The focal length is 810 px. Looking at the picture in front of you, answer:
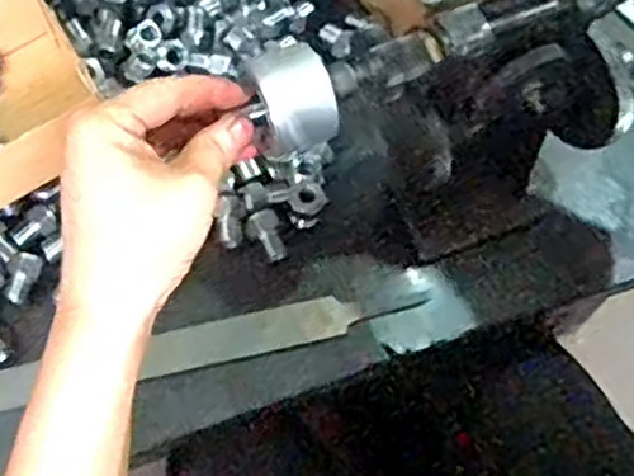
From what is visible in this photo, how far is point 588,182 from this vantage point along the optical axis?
1.871ft

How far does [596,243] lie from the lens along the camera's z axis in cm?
55.5

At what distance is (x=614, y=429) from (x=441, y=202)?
21.3 cm

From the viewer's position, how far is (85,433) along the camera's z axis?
0.303 metres

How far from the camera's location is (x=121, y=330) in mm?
314

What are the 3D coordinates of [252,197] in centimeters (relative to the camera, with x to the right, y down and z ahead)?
(-4.1, -2.5, 50.9)

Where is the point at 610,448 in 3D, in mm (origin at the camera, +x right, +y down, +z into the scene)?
(187, 136, 625)

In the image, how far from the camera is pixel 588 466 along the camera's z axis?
61.7 cm

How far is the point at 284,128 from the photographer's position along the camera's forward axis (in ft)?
1.161

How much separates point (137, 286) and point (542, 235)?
31.3 cm

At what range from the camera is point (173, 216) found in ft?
1.054

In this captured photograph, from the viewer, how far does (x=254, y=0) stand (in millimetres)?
587

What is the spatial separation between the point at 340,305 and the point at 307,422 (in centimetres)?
15.6

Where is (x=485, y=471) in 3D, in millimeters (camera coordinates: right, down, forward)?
(107, 155, 619)

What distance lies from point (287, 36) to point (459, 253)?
7.48 inches

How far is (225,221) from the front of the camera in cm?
50.4

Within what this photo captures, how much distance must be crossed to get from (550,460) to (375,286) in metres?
0.189
